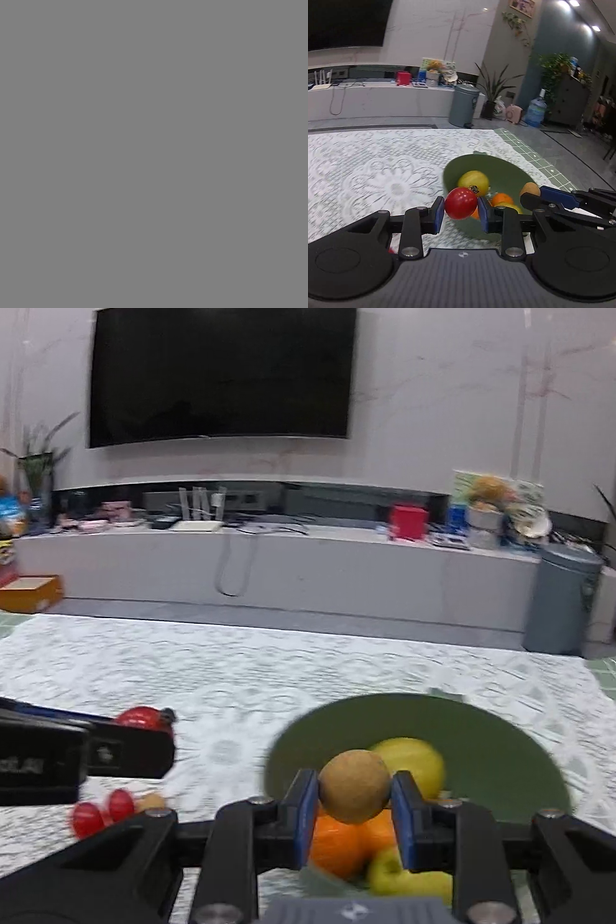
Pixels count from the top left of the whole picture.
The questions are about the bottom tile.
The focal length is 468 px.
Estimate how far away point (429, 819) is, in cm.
10.0
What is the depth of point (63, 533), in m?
1.776
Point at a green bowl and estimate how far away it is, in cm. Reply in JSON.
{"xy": [487, 744], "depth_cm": 34.7}
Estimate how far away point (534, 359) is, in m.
1.542
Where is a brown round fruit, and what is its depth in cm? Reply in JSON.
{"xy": [353, 786], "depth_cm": 13.4}
